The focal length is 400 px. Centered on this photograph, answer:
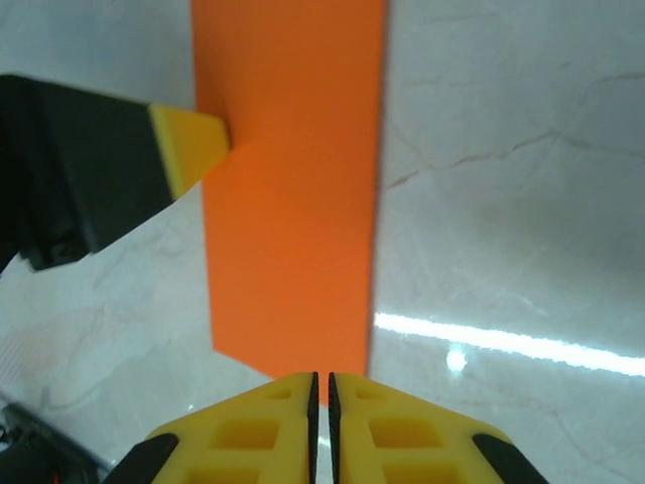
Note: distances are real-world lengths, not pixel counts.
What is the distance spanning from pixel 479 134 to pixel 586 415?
0.302 feet

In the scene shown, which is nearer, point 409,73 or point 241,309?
point 409,73

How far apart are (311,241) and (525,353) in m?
0.086

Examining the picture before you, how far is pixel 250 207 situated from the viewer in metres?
0.178

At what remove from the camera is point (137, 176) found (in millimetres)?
138

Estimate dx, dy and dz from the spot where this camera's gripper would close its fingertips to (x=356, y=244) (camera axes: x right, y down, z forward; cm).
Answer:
(1.3, -3.5, 5.9)

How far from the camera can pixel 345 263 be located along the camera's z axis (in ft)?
0.513

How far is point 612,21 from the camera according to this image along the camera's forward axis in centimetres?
9.6

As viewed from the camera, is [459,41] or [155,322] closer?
[459,41]

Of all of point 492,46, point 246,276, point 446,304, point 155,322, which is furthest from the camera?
point 155,322

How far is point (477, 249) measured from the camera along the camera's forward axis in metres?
0.127

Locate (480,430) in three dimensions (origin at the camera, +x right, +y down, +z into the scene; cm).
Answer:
(2.6, 3.0, 6.4)

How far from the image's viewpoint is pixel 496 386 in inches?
5.27

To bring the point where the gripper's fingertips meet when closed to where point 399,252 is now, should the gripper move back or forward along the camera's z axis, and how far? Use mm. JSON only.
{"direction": "forward", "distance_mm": 49}

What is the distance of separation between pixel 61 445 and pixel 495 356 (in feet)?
1.455

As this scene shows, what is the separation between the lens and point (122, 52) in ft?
0.665

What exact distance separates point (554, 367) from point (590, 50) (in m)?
0.090

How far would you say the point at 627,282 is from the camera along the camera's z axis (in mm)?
106

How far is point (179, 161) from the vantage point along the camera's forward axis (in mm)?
146

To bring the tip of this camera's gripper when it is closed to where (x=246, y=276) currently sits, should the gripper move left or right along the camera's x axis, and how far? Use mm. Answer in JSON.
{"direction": "left", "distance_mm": 36}

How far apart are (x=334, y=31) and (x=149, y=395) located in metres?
0.258

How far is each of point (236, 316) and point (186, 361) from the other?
0.062m

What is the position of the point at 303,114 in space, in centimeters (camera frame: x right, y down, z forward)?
(-0.5, -4.9, 15.1)

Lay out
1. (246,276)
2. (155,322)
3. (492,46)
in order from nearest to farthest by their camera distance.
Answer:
(492,46)
(246,276)
(155,322)

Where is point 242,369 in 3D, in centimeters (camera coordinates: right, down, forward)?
(-4.0, 6.7, 20.9)

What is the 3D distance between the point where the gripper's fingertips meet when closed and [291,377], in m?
0.012

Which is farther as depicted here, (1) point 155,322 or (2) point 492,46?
(1) point 155,322
